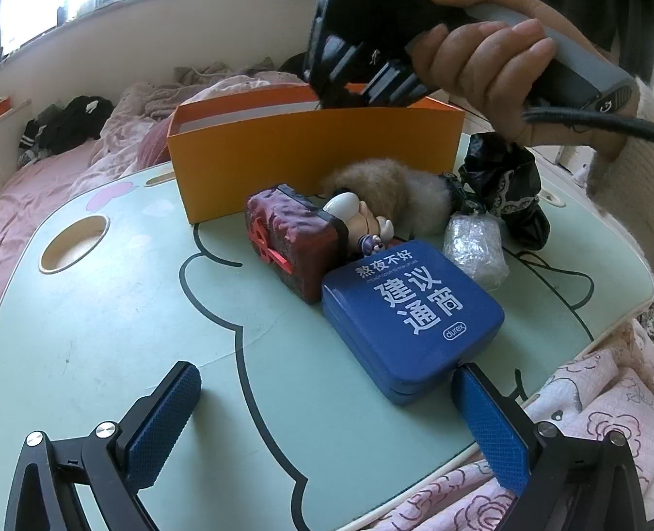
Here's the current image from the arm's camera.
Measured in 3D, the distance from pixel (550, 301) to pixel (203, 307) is 203 millimeters.
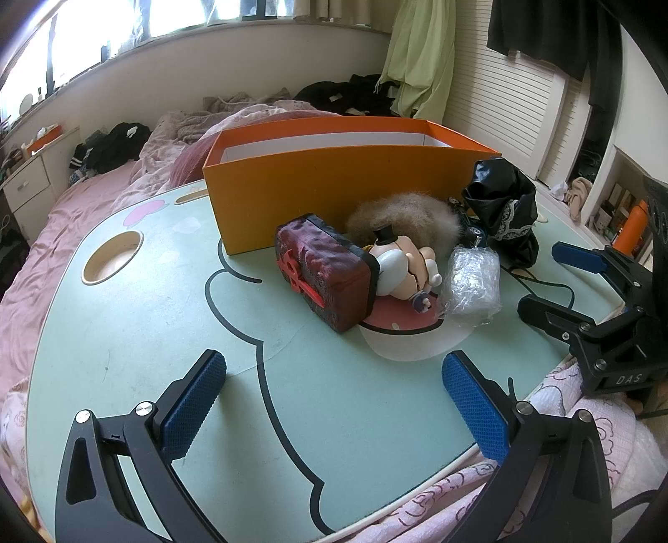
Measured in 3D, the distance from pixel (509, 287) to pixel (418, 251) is 85 millimeters.
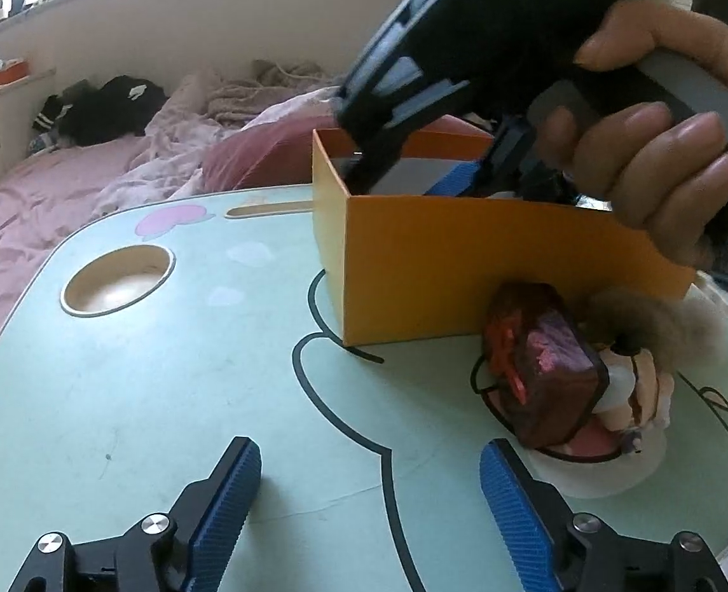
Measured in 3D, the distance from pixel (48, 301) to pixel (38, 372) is 71 millimeters.
